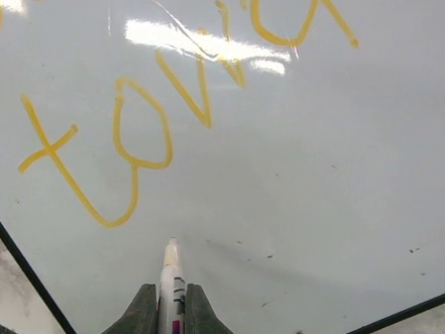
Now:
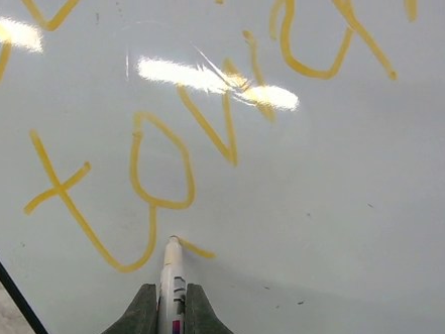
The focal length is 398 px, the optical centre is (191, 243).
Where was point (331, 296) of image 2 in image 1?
[300, 253]
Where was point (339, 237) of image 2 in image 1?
[307, 197]
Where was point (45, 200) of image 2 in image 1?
[39, 160]
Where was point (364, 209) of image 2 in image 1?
[331, 171]
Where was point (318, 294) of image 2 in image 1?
[288, 251]
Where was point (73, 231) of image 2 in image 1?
[64, 189]
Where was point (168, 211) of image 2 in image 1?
[148, 171]
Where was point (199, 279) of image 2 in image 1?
[178, 234]
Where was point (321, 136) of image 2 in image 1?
[289, 101]
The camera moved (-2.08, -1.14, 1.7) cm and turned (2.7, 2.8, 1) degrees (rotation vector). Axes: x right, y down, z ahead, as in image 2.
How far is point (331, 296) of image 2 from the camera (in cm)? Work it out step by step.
In image 1: (300, 253)
Lens distortion: small
Corrected for the turn = (300, 253) rotated by (-2.7, -2.8, -1) degrees = (280, 270)
Disparity in x = 280 − 331 = -51 px
Pixels from centre = 280 − 191 = 89 px
Depth = (focal length × move right − pixels from centre × move ahead) / disparity = (398 × (-2.08) − 89 × 1.7) / (-51) = (-827.84 − 151.3) / (-51) = -979.14 / (-51) = 19.2 cm
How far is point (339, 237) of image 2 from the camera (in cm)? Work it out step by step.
In image 1: (307, 197)
Lens distortion: small
Corrected for the turn = (307, 197) rotated by (-2.7, -2.8, -1) degrees = (285, 215)
Disparity in x = 285 − 339 = -54 px
Pixels from centre = 285 − 191 = 94 px
Depth = (focal length × move right − pixels from centre × move ahead) / disparity = (398 × (-2.08) − 94 × 1.7) / (-54) = (-827.84 − 159.8) / (-54) = -987.64 / (-54) = 18.3 cm
